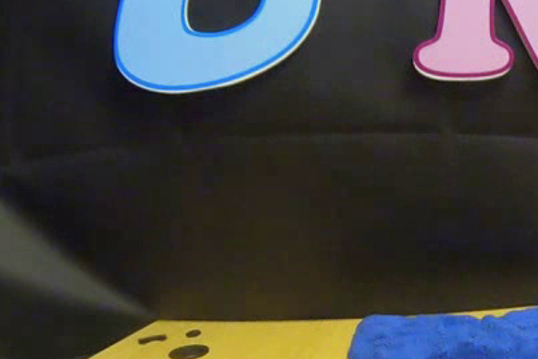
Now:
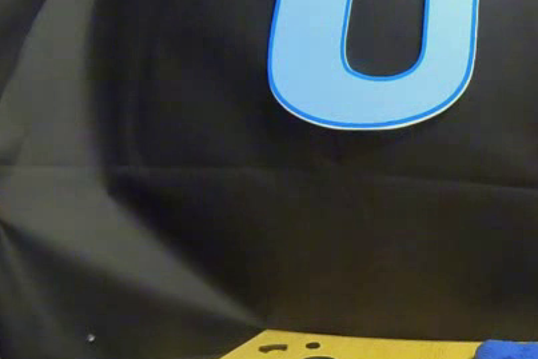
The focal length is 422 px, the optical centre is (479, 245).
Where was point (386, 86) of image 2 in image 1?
[225, 39]
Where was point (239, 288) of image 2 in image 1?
[123, 279]
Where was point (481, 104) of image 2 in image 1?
[335, 47]
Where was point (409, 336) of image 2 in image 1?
[291, 318]
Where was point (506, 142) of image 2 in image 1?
[366, 84]
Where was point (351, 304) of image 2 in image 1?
[225, 287]
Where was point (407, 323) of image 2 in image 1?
[285, 303]
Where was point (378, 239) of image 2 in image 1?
[237, 210]
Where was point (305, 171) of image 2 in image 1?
[157, 145]
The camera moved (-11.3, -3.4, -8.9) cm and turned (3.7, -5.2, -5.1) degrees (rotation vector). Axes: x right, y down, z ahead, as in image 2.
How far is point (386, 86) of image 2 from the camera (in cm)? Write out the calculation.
In image 1: (225, 39)
Lens distortion: too large to triangulate
Estimated depth ≈ 50.7 cm
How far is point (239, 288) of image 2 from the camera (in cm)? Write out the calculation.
In image 1: (123, 279)
Lens distortion: too large to triangulate
Estimated depth ≈ 58.2 cm
